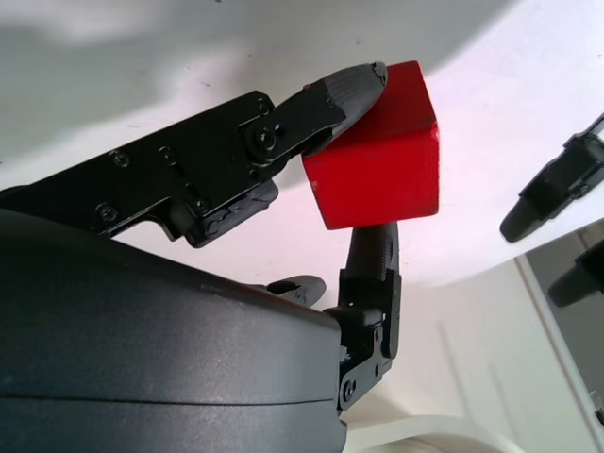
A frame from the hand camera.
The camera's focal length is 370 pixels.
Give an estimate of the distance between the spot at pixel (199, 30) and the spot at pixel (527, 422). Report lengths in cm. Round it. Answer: 106 cm
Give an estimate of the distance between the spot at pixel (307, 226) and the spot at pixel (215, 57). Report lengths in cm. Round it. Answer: 24 cm
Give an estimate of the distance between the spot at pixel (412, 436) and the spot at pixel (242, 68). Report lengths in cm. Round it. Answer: 60 cm
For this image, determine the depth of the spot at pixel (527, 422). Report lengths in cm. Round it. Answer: 88 cm
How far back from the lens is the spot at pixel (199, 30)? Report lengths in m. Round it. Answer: 0.20 m
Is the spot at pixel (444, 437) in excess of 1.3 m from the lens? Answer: No
